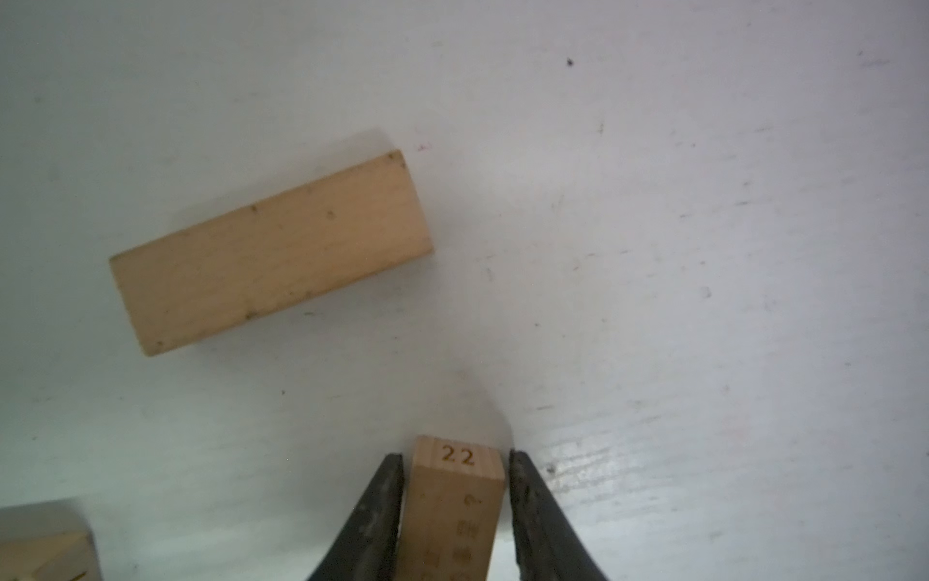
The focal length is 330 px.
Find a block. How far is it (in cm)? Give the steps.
Pixel: (259, 259)
Endpoints: (126, 309), (417, 200)
Size in the image = √((417 - 126)² + (309 - 200)²) = 311 px
Actual size ≈ 7.6 cm
Depth = focal length × actual size / size in the image = 330 × 7.6 / 311 = 8.1 cm
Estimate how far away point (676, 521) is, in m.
0.097
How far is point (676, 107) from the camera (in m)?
0.089
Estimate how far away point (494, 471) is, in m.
0.085
